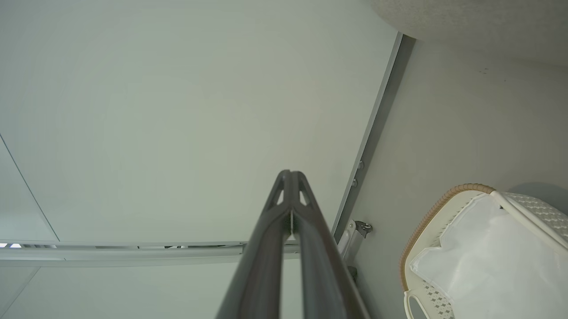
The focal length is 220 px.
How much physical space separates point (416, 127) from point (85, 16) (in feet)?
3.049

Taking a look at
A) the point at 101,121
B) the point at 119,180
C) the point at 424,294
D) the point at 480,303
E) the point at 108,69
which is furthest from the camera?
the point at 119,180

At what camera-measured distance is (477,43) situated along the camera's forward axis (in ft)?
0.824

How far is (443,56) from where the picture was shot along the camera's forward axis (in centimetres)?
55.7

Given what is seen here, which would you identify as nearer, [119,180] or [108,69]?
[108,69]

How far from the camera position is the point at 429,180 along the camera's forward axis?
23.16 inches

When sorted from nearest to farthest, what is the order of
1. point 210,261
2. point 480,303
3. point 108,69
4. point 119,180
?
point 480,303 < point 108,69 < point 119,180 < point 210,261

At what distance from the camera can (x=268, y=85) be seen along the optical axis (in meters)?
0.653

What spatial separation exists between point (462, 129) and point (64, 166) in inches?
45.58

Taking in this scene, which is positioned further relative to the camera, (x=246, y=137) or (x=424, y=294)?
(x=246, y=137)

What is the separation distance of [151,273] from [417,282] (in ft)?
2.687

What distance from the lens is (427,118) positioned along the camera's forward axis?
0.602 m

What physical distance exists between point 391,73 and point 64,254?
4.396 feet

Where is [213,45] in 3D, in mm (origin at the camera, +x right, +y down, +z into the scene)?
(-191, -306, 583)

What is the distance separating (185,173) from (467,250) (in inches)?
31.36

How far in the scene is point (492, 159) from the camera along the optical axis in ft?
1.419

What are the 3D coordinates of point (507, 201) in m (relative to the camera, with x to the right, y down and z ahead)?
(0.295, 0.057, 0.276)

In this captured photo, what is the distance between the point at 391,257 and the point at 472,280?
335 millimetres

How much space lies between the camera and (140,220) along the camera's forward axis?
0.844 meters

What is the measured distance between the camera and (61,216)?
0.784 m

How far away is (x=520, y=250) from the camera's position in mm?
334

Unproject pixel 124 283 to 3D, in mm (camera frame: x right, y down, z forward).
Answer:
(-541, 424, 715)

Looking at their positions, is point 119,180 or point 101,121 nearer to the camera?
point 101,121
